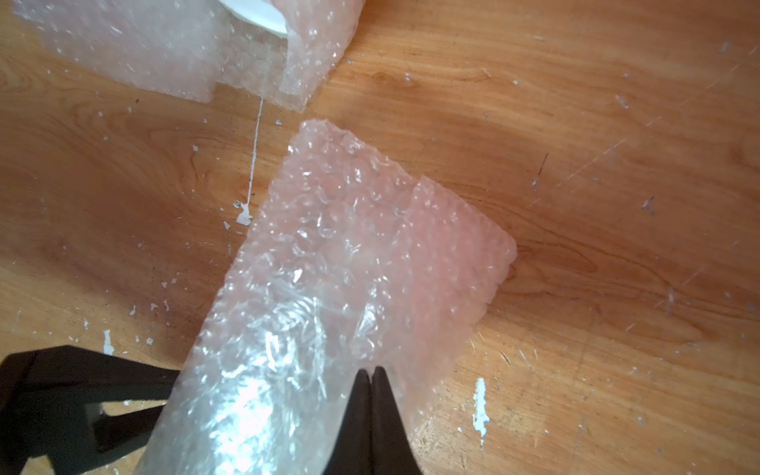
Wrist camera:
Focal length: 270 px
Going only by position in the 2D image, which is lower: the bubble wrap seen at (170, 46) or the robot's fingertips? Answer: The robot's fingertips.
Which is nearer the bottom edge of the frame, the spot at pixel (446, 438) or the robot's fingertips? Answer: The spot at pixel (446, 438).
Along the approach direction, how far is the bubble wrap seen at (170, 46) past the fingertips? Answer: 10.3 cm.
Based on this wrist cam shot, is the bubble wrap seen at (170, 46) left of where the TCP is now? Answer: Yes.
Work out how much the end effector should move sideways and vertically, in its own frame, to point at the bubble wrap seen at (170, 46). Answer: 10.8 cm to the left / 10.7 cm up.
